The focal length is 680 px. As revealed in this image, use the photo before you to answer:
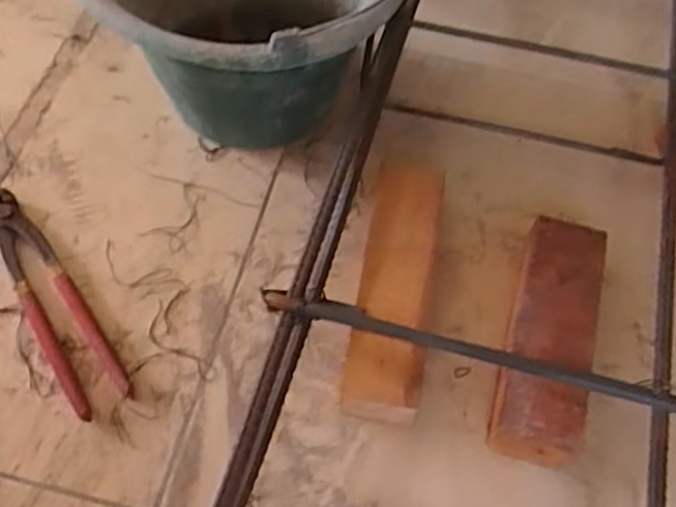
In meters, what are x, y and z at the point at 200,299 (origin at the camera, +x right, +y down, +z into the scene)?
(-0.115, 0.038, 0.568)

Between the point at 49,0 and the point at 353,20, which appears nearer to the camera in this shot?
the point at 353,20

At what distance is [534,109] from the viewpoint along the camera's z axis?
753 millimetres

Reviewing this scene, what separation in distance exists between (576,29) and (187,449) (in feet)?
2.071

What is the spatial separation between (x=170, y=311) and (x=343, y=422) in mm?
168

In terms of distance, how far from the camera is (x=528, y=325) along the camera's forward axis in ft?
1.761

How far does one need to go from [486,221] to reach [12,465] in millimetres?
436

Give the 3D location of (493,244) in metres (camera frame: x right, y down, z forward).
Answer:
(0.141, -0.008, 0.617)

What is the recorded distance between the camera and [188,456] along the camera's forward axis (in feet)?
1.635

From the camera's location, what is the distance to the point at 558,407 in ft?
1.616

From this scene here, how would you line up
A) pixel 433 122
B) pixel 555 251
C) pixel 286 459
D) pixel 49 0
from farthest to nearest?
1. pixel 49 0
2. pixel 433 122
3. pixel 555 251
4. pixel 286 459

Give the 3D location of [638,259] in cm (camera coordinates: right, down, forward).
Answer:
(26.9, 0.5, 61.0)

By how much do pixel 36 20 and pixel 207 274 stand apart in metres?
0.379

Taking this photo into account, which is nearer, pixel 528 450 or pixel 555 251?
pixel 528 450

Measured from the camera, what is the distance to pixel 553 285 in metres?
0.549

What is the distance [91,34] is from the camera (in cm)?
72.0

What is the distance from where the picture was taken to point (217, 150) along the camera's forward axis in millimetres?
652

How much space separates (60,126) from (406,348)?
0.404m

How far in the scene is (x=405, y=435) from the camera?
0.517m

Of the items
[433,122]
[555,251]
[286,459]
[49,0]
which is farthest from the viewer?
[49,0]

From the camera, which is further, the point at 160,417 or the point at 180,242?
the point at 180,242

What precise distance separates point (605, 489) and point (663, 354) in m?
0.110

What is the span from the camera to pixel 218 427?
20.11 inches
